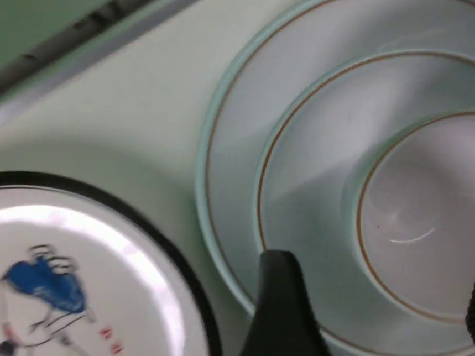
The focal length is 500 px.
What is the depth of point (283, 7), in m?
0.239
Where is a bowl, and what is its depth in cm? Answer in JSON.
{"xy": [303, 196], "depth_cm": 23.8}
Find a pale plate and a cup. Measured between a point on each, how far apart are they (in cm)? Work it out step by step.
Pale plate: at (248, 69), depth: about 22.8 cm
Cup: at (440, 200), depth: about 23.9 cm
Difference in the image plane: about 11.1 cm
Depth difference = 23.9 - 22.8 = 1.1 cm
Straight-line distance = sqrt(difference in the image plane^2 + depth difference^2) = sqrt(11.1^2 + 1.1^2) = 11.2 cm
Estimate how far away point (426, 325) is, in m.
0.243
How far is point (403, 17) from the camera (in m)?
0.225
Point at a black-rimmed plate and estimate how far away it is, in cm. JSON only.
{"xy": [59, 289], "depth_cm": 25.0}
